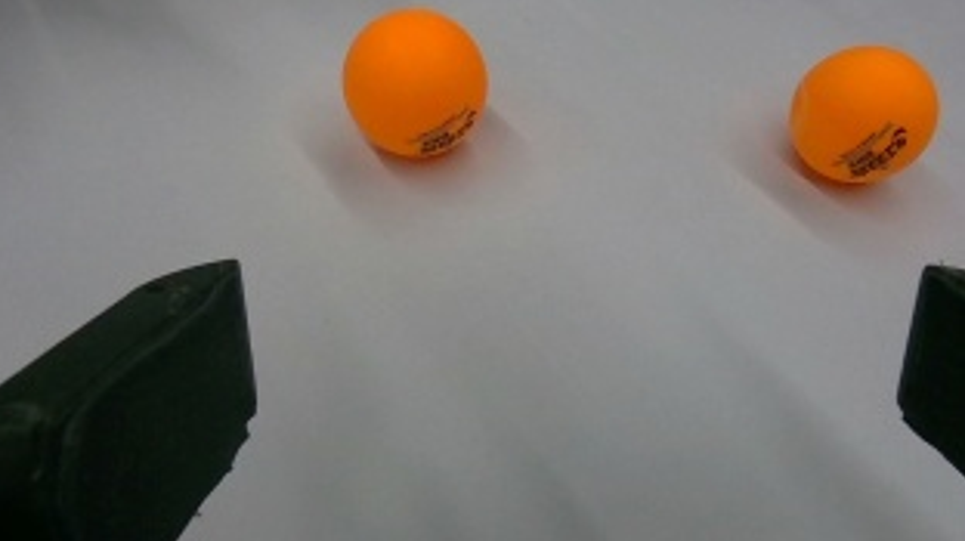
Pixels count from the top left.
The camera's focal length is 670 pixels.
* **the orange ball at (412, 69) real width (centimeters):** 3.8
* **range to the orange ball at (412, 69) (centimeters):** 17.3
